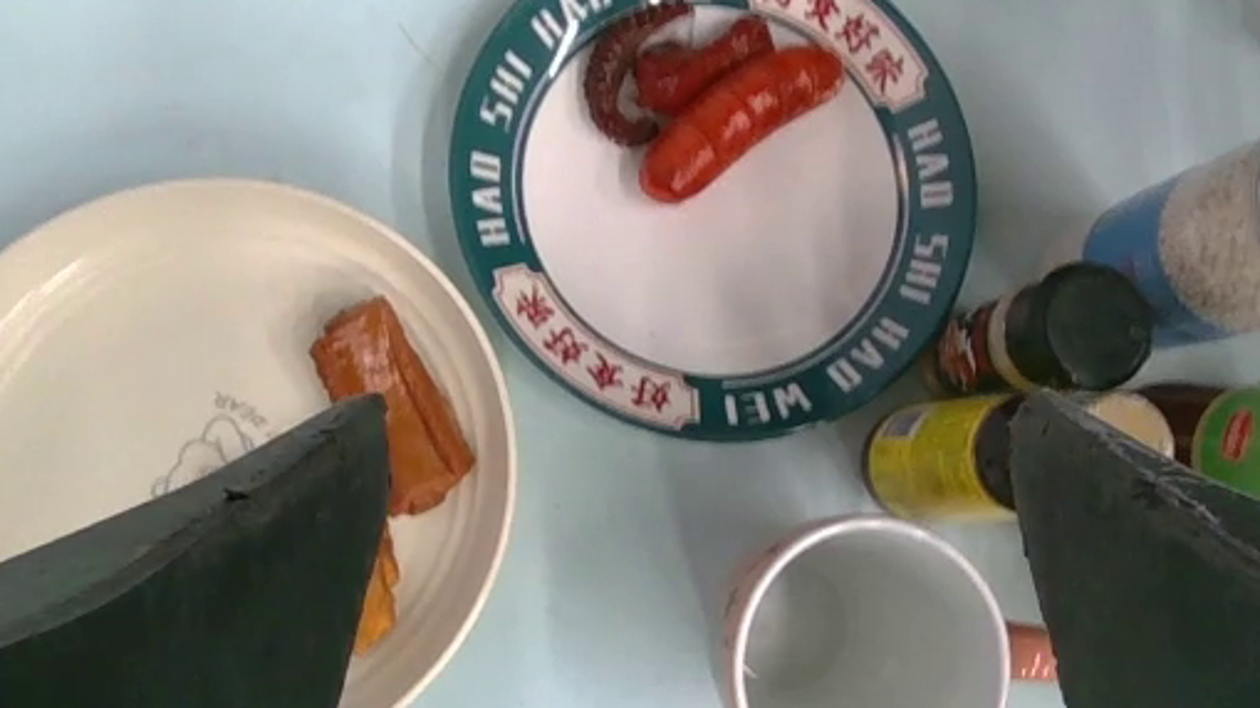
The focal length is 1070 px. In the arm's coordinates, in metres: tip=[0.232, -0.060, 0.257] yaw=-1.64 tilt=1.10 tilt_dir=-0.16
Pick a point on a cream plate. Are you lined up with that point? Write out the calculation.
Cream plate: pixel (110, 370)
Going straight down, the gripper lands at: (594, 483)
Gap right in the picture ≈ -0.167 m
Gap up in the picture ≈ 0.038 m
Picture right, in the arm's axes = (cos(yaw), sin(yaw)) = (cos(-1.64), sin(-1.64)) = (-0.069, -0.998)
Picture up, in the arm's axes = (-sin(yaw), cos(yaw)) = (0.998, -0.069)
Move = gap right · picture right + gap up · picture up = -0.167 · (-0.069, -0.998) + 0.038 · (0.998, -0.069) = (0.049, 0.164) m
New position = tip + move = (0.232, -0.060) + (0.049, 0.164) = (0.281, 0.104) m
Length of the move = √(0.049² + 0.164²) = 0.171 m
Lined up (within 0.02 m)? 0.171 ≥ 0.02, so no
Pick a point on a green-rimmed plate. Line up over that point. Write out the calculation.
Green-rimmed plate: pixel (729, 313)
Going straight down, the gripper lands at: (594, 483)
Gap right in the picture ≈ 0.050 m
Gap up in the picture ≈ 0.064 m
Picture right, in the arm's axes = (cos(yaw), sin(yaw)) = (cos(-1.64), sin(-1.64)) = (-0.069, -0.998)
Picture up, in the arm's axes = (-sin(yaw), cos(yaw)) = (0.998, -0.069)
Move = gap right · picture right + gap up · picture up = 0.050 · (-0.069, -0.998) + 0.064 · (0.998, -0.069) = (0.060, -0.054) m
New position = tip + move = (0.232, -0.060) + (0.060, -0.054) = (0.292, -0.114) m
Length of the move = √(0.060² + (-0.054)²) = 0.081 m
Lined up before the move (within 0.02 m)? 0.081 ≥ 0.02, so no
